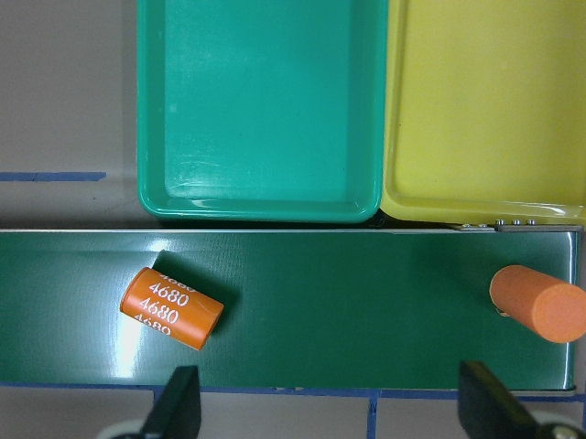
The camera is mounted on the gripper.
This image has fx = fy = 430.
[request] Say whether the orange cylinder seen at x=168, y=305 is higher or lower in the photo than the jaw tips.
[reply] higher
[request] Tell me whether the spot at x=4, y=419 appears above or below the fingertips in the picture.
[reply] below
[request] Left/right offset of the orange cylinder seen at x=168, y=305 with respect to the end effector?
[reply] 124 millimetres to the left
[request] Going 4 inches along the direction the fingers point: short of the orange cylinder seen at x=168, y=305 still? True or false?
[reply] true
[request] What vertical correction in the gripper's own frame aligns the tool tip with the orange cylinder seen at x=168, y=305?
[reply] 42 millimetres down
